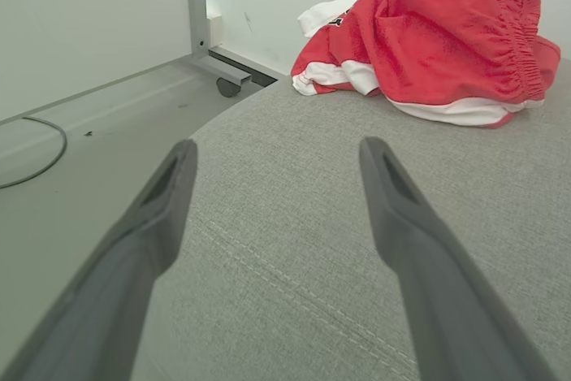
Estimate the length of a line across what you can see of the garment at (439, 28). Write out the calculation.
Actual span ~ 21.1 cm
Opposite edges: (348, 10), (560, 52)
Span in the image = sqrt((560 - 348)**2 + (52 - 10)**2) = 216 px
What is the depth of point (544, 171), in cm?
28.7
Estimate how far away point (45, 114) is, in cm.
90.5
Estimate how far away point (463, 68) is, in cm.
33.4
